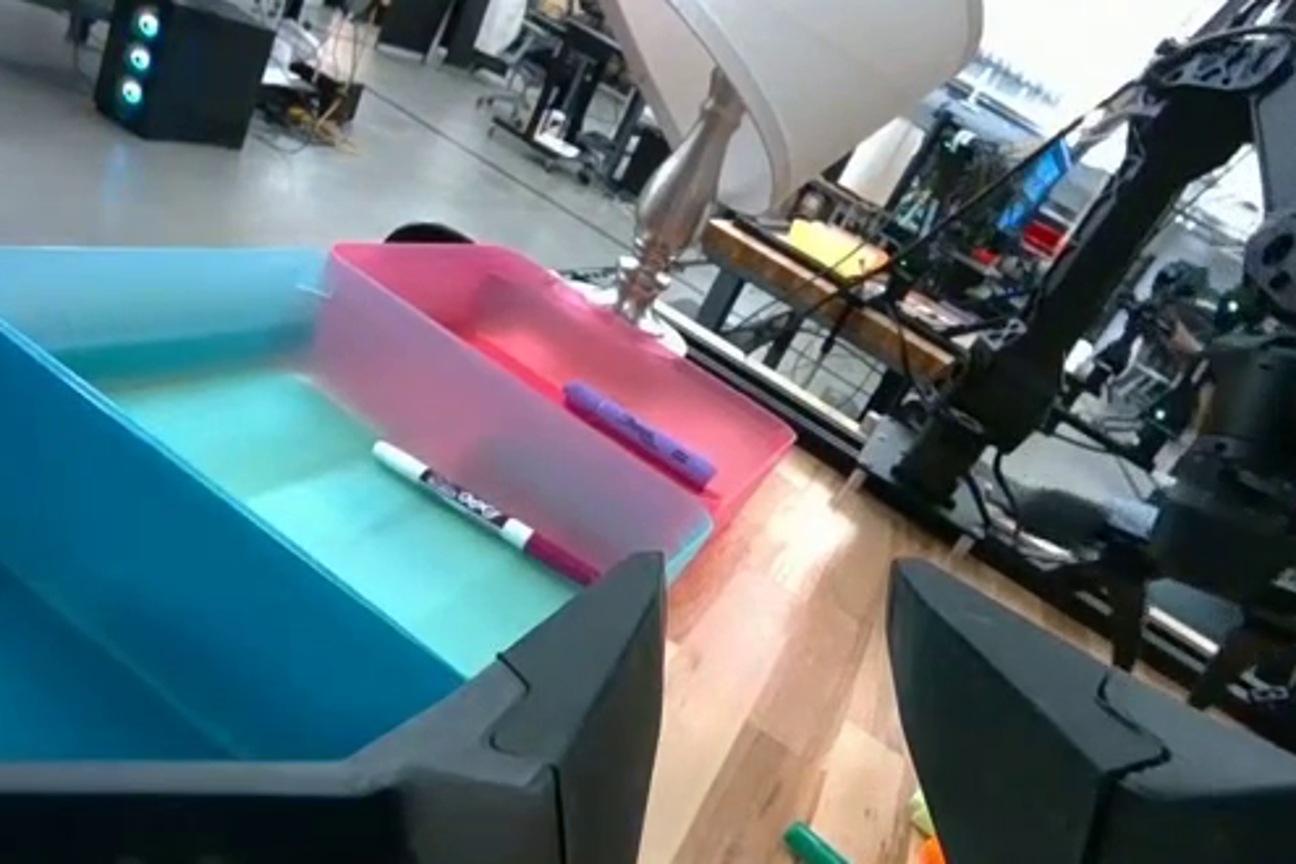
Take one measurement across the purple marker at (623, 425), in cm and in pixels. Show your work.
Physical span ≈ 11.7 cm
Endpoints: (564, 388), (708, 478)
Apparent span = sqrt((708 - 564)^2 + (478 - 388)^2) = 170 px
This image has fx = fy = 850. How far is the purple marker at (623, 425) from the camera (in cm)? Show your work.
Distance = focal length * physical span / apparent span = 850 * 11.7 / 170 = 58.5 cm
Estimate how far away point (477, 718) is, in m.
0.063
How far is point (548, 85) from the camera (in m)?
4.762
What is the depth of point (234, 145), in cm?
328.5
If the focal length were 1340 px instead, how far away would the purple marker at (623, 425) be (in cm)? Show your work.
Distance = focal length * physical span / apparent span = 1340 * 11.7 / 170 = 92.2 cm
